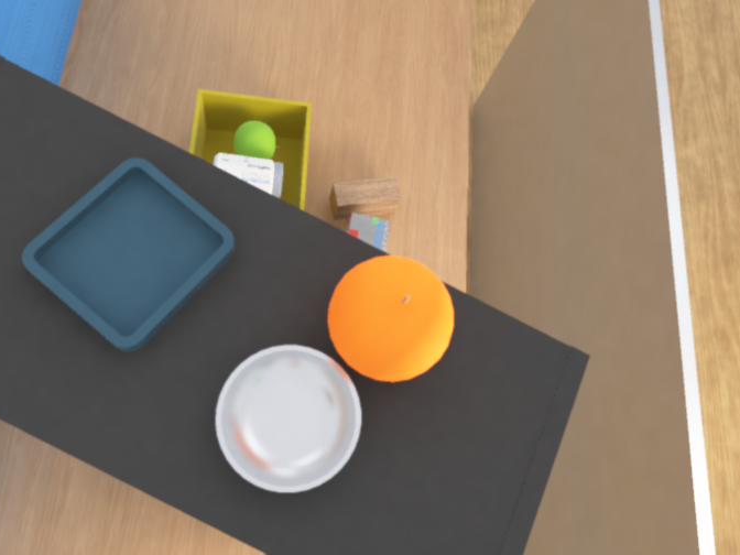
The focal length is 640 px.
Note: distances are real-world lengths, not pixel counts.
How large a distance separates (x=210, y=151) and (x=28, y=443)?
0.594m

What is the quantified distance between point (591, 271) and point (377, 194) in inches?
16.97

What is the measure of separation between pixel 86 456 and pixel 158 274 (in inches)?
4.42

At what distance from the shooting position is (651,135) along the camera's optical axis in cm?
106.4

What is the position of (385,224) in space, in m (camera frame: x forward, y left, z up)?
(1.085, -0.027, 0.091)

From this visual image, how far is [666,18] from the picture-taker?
2.444 m

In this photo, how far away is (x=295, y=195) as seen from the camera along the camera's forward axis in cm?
120.8

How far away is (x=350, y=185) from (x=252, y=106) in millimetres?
226

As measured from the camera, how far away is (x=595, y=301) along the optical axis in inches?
46.46

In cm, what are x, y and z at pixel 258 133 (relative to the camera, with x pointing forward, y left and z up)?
(109.8, 19.4, 24.9)

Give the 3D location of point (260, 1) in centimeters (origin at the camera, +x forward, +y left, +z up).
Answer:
(133.7, 23.2, 58.2)

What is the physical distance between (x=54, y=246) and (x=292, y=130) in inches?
34.38

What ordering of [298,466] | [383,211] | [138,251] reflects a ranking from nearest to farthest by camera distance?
[298,466]
[138,251]
[383,211]

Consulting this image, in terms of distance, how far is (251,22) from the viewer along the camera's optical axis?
131.6 centimetres

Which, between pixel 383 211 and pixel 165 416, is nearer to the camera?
pixel 165 416

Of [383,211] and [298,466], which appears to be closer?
[298,466]

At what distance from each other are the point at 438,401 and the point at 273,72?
1044 mm

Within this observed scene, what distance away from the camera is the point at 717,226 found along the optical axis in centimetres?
218.1

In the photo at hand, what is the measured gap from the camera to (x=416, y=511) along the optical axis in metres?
0.378

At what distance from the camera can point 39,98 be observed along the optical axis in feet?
1.368

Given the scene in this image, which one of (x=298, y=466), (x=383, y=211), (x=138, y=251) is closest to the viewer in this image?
(x=298, y=466)

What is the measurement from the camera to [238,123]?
1.200m

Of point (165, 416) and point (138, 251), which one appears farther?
point (138, 251)
